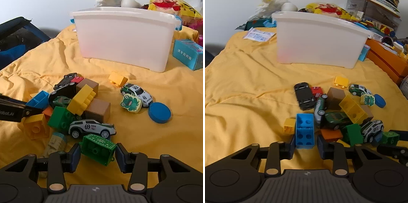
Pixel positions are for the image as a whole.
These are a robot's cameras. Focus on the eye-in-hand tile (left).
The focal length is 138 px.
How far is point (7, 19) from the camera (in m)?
0.91
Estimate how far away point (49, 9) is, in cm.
78.2
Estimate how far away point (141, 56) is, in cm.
30.0
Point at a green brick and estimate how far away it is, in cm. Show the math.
Pixel: (98, 149)
Edge pixels: (82, 139), (113, 156)
Size in pixels = sqrt((113 - 82)**2 + (156 - 139)**2) = 35 px
Actual size ~ 3.5 cm
Distance from the camera = focal length * actual size / size in pixels = 138 * 3.5 / 35 = 13.8 cm
